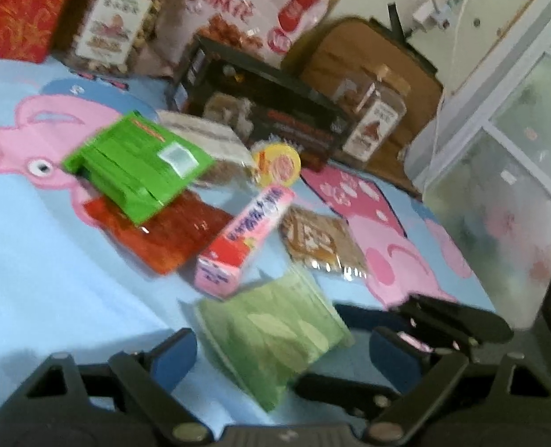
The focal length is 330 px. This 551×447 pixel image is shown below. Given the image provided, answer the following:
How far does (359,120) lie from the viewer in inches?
17.80

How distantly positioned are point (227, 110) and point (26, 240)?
0.227 meters

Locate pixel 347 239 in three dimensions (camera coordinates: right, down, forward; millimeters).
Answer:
(65, 14, 295)

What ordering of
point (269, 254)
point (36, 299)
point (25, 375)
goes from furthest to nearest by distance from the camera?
1. point (269, 254)
2. point (36, 299)
3. point (25, 375)

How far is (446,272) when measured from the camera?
41.9cm

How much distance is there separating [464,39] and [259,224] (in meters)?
0.697

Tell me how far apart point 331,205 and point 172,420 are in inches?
12.33

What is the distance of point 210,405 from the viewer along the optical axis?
0.416ft

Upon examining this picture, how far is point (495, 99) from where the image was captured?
1.954 feet

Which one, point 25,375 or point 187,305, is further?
point 187,305

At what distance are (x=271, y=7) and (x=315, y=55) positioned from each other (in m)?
0.140

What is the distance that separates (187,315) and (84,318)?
5.3 cm

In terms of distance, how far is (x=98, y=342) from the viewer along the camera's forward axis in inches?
4.75

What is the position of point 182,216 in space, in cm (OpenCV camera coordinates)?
(-5.7, -0.5, 19.7)

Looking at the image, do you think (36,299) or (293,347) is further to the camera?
(293,347)

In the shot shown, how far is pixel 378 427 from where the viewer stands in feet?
0.181

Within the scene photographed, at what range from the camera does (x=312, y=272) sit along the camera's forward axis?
241 mm

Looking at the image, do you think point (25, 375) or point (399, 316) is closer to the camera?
point (25, 375)

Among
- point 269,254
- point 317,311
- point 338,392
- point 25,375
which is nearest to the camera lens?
point 25,375

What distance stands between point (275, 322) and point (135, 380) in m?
0.095

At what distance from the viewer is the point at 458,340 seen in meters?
0.175

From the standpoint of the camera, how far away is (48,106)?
0.216m

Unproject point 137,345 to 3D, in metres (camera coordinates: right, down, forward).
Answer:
(-0.062, 0.053, 0.130)
